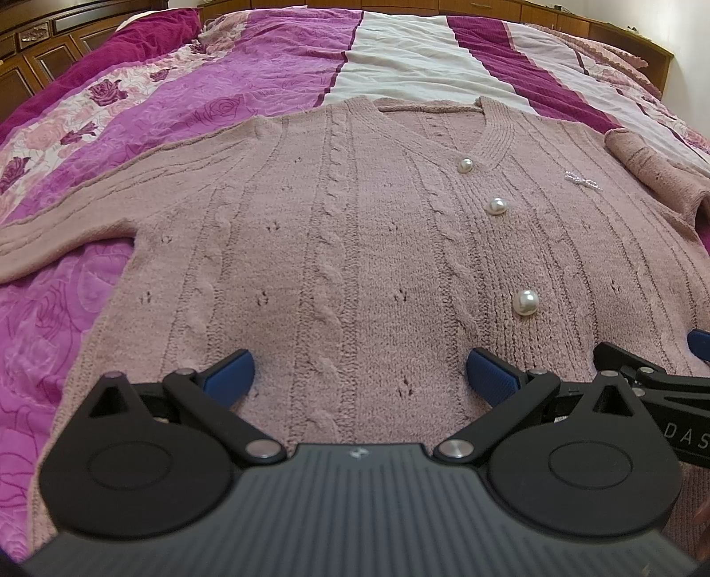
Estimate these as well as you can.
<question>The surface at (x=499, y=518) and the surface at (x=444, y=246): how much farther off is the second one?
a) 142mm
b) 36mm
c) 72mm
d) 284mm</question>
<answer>a</answer>
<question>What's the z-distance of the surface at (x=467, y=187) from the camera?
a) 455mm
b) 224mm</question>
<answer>b</answer>
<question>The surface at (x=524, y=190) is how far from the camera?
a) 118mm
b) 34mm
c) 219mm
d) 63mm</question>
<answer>c</answer>
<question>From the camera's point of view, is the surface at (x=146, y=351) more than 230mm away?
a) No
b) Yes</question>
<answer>a</answer>
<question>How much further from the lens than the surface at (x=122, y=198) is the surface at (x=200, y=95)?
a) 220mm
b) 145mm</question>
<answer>a</answer>
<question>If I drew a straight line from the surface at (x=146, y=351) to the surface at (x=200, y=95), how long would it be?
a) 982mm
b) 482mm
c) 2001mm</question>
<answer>b</answer>
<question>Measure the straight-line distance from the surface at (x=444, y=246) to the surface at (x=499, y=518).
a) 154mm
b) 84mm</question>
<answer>a</answer>
